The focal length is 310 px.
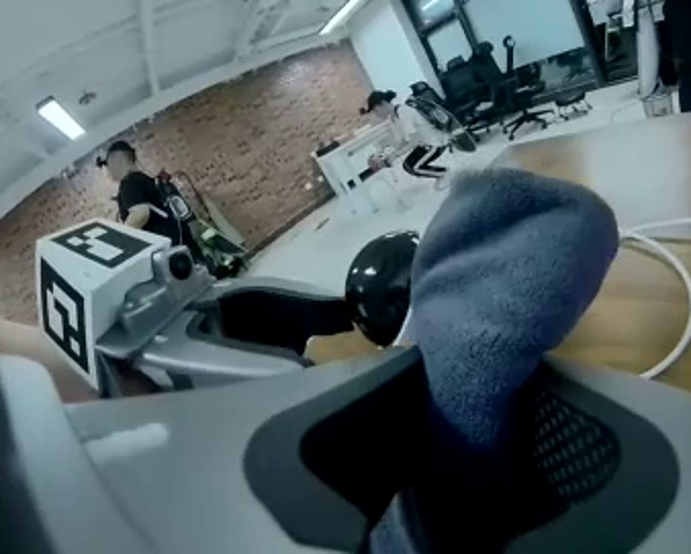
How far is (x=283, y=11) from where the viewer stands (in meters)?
3.35

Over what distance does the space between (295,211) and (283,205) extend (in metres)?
0.21

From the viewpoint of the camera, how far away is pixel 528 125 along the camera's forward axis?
2.68 meters

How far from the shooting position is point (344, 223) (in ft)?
11.94

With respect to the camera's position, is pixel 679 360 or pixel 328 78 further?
pixel 328 78

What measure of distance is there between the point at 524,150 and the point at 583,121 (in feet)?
8.47

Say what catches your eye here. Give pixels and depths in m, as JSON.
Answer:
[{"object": "blue-grey cloth", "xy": [499, 283], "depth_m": 0.083}]

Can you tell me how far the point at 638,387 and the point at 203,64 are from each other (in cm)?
551.8

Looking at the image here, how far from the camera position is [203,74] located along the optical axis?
4193 mm

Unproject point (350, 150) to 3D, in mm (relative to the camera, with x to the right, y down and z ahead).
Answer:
(-1, -1339, 3226)

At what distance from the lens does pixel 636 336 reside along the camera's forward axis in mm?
130

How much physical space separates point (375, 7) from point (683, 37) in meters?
5.07

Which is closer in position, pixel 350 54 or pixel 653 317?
pixel 653 317

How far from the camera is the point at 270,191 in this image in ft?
16.08

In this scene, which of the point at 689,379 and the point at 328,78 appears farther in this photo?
the point at 328,78

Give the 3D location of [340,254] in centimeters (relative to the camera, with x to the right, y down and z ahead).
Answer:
(-5.0, -20.1, 292.7)

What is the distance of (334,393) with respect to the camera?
0.08 metres

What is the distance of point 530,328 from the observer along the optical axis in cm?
7.5
